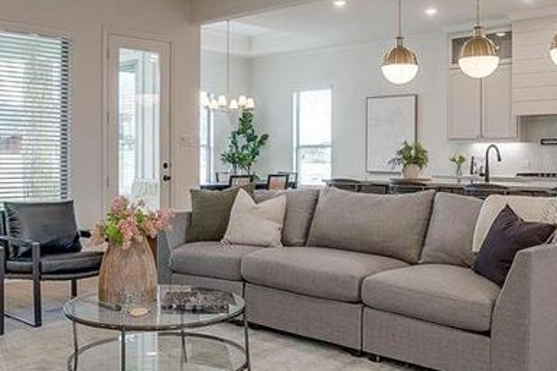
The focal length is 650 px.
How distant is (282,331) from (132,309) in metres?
1.33

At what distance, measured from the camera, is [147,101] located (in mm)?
6780

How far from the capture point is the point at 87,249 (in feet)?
17.4

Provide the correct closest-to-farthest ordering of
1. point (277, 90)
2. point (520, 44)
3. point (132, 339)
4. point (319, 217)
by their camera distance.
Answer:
point (132, 339) < point (319, 217) < point (520, 44) < point (277, 90)

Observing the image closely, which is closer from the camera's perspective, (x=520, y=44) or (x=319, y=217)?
(x=319, y=217)

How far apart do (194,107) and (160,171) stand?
837mm

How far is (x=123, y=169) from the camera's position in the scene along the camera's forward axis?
657 cm

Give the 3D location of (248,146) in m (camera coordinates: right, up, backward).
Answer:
(-0.50, 0.66, -10.73)

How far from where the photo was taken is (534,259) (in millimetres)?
3065

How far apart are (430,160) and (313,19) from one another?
8.54 ft

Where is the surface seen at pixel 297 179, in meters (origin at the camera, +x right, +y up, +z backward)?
(0.31, 0.11, -10.69)

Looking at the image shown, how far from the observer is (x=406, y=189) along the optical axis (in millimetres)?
5692

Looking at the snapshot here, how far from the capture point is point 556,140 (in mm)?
8040

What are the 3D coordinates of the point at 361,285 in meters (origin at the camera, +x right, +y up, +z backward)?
(0.47, -0.56, -3.68)

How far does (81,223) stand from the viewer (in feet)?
20.4

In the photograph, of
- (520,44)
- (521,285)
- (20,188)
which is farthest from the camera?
(520,44)

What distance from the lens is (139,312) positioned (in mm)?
3044

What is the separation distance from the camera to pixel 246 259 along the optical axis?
4.30m

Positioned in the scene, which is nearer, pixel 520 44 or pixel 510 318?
pixel 510 318

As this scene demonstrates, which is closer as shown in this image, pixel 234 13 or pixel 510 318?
pixel 510 318

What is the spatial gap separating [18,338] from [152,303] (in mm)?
1347

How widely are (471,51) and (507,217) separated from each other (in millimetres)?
2477

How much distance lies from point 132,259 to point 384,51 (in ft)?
23.4
